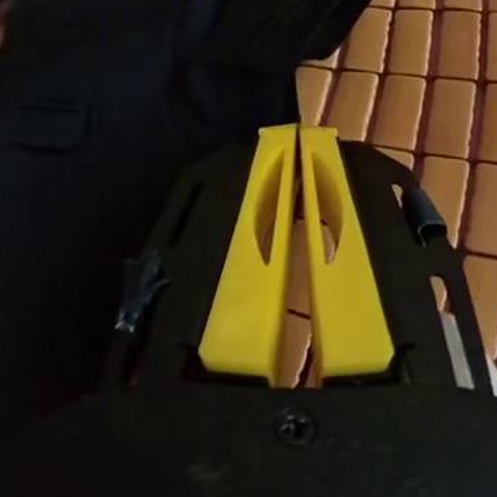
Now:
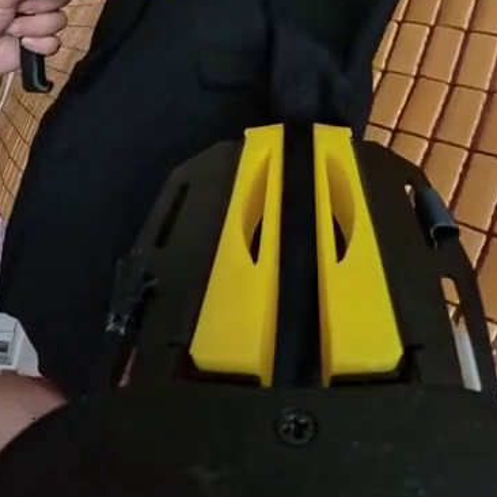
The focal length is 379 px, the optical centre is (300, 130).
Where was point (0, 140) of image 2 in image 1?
out of view
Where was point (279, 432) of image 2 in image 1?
on the gripper
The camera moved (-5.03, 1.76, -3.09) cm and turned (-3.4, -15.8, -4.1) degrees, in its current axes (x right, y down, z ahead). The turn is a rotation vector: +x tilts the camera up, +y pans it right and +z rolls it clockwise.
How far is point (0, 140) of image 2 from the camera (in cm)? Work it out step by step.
In image 1: out of view, so can't triangulate
Estimated depth ≈ 54.6 cm
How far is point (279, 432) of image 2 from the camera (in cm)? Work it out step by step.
In image 1: it moves with the camera, so can't triangulate
Estimated depth ≈ 4.3 cm
